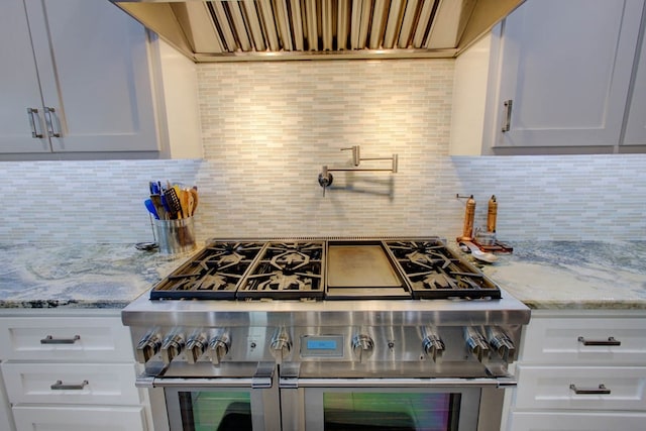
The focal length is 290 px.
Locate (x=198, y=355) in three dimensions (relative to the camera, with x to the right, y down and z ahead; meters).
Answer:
(-0.38, 0.43, 0.90)

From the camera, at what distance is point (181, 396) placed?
1021 millimetres

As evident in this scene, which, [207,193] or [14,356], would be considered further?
[207,193]

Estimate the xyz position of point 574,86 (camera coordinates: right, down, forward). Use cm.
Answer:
(90, -46, 105)

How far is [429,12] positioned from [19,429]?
2.16 m

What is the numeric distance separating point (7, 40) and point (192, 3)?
2.29 feet

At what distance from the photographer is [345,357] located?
3.08 feet

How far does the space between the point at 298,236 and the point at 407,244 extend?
56 cm

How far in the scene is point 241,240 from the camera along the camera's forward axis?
5.04ft

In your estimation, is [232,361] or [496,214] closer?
[232,361]

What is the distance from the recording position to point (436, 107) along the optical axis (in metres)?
1.42

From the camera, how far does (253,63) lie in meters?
1.38

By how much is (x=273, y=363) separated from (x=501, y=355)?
71 cm

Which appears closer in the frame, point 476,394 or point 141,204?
point 476,394

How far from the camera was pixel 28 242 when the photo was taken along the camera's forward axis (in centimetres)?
157

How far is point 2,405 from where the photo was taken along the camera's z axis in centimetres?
104

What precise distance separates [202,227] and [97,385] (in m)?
0.78

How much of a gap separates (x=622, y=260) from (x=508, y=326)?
773mm

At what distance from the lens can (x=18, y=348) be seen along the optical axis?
1.00 meters

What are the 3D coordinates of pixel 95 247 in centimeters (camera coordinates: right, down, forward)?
(-117, 17, 151)

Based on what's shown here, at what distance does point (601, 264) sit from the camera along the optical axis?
3.97 ft
